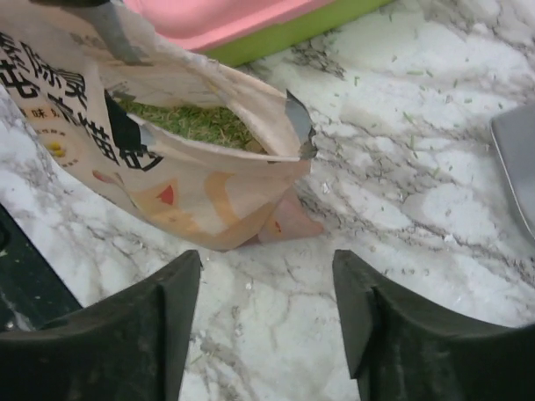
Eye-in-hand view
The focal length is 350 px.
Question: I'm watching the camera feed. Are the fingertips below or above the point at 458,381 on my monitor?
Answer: above

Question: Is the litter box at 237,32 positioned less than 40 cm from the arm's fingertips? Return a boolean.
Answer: true

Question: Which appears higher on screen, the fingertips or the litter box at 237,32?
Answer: the litter box at 237,32

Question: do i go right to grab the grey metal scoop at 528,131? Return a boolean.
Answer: true

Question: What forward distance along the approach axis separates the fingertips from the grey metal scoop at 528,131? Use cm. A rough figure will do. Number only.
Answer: 15

